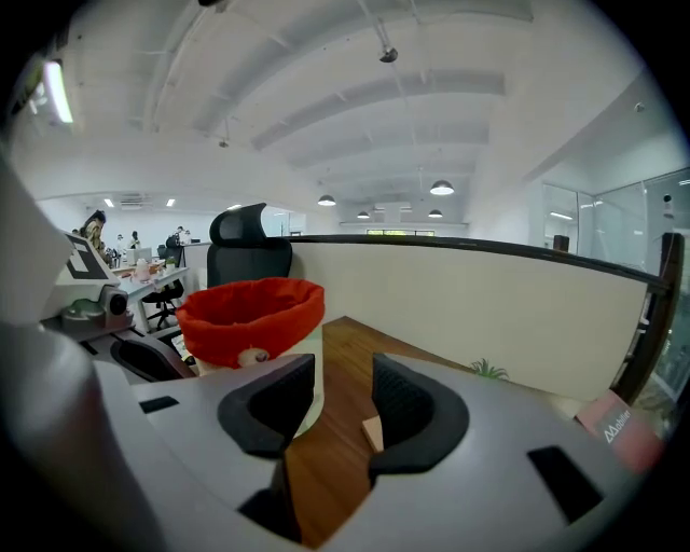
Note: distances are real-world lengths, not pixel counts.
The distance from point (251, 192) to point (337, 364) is 15.3 ft.
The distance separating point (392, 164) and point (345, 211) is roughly 8.4 ft.
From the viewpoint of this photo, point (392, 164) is 12.8 ft away.
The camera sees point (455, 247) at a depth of 1.3 ft.
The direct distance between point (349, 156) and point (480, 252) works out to 15.3 ft.
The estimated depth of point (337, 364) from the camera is 1.1 ft.
